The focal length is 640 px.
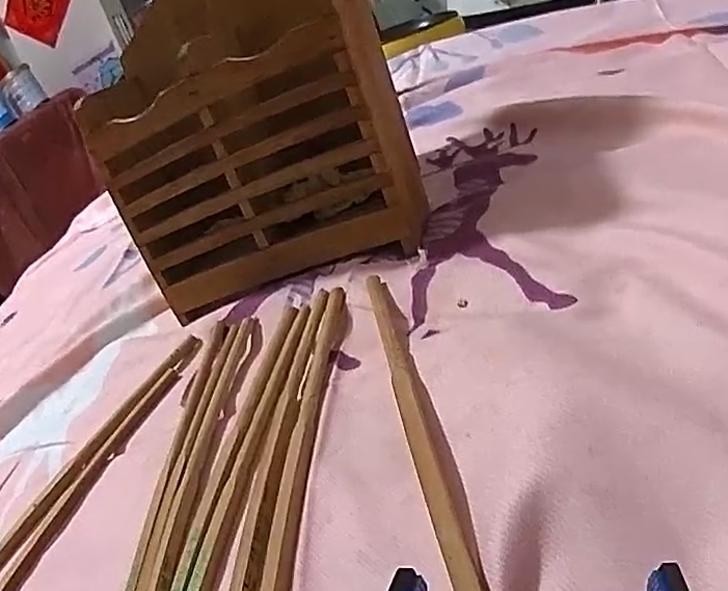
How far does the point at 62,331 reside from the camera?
0.455 metres

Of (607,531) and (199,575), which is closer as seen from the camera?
(607,531)

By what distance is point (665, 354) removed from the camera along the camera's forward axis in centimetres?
17.4

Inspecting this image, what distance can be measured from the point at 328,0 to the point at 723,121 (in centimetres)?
19.5

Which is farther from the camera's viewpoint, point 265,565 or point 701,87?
point 701,87

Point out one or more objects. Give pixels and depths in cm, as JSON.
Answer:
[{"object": "wooden utensil holder", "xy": [254, 140], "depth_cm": 29.4}, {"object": "single flat chopstick", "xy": [431, 464], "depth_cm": 17.7}]

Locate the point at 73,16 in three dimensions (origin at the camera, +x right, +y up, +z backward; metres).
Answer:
(-1.252, 1.172, -2.267)

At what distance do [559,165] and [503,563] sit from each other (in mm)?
227

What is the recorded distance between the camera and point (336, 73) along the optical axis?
272 millimetres

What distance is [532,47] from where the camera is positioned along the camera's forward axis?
21.79 inches

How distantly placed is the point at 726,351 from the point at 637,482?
0.055m

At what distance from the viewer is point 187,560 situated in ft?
0.627

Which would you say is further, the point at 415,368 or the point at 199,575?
the point at 415,368

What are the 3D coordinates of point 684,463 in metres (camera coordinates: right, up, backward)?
(0.078, -0.040, -0.139)

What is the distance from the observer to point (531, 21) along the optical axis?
0.638 m

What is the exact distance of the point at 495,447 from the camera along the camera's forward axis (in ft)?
0.562

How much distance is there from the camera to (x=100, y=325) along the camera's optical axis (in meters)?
0.397

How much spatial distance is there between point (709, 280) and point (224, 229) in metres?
0.225
